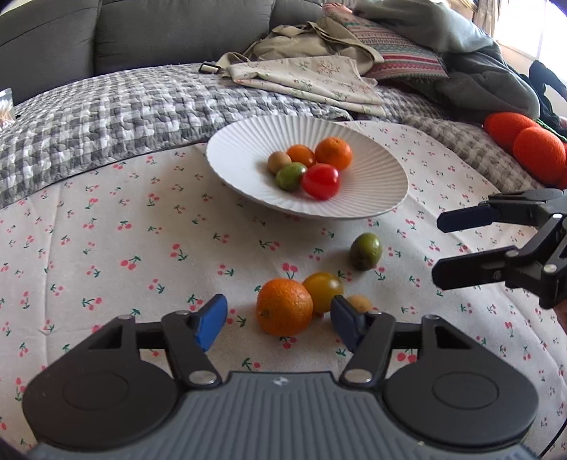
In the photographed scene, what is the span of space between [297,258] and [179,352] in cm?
15.1

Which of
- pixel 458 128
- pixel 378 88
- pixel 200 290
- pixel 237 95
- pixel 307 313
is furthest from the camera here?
pixel 378 88

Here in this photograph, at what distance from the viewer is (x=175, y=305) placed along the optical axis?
0.170m

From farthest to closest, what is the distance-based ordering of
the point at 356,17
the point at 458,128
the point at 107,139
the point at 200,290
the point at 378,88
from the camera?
the point at 356,17 → the point at 378,88 → the point at 458,128 → the point at 107,139 → the point at 200,290

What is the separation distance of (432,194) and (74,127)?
19.58 inches

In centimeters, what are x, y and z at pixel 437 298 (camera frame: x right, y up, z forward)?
(13.5, -5.2, 19.3)

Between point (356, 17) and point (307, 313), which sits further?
point (356, 17)

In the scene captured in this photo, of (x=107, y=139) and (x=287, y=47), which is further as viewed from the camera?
(x=287, y=47)

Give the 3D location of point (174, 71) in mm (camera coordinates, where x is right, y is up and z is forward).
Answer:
(-271, 428, 539)

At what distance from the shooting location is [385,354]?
0.070 m

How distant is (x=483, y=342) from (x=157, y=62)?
2.980 ft

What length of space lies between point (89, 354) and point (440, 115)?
825 millimetres

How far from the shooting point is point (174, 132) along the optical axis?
30.9 cm

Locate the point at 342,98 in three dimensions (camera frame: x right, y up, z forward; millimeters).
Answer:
(117, 262, 438)

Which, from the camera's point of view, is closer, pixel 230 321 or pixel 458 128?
pixel 230 321

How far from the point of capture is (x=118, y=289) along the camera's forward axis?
0.170 meters

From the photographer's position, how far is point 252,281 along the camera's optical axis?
0.625ft

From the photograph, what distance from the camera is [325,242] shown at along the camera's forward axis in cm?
23.0

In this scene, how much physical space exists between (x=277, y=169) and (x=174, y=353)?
233 mm

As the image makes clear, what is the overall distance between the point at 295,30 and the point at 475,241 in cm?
76.0

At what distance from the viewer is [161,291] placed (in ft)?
0.577

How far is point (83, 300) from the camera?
15.6 centimetres

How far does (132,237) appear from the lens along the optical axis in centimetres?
20.5
